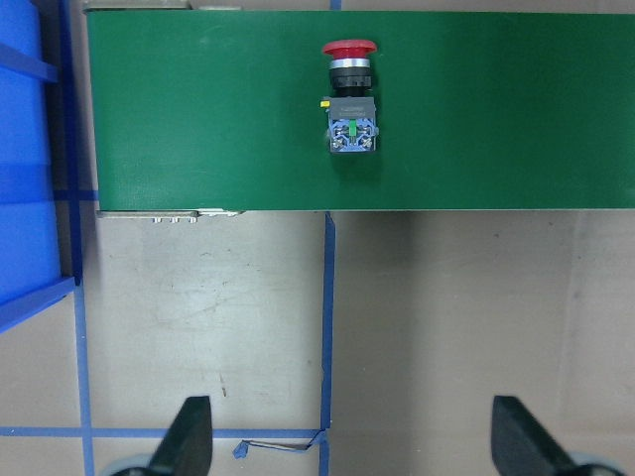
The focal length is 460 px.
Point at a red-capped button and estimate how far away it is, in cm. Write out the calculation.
Pixel: (342, 49)
Endpoints: (322, 49), (376, 49)
Span in pixels = 376 - 322 = 54 px
True span ~ 4.0 cm
Depth = focal length * true span / span in pixels = 460 * 4.0 / 54 = 34.1 cm
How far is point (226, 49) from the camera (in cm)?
34.7
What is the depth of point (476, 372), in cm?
46.4
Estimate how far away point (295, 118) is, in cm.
35.6
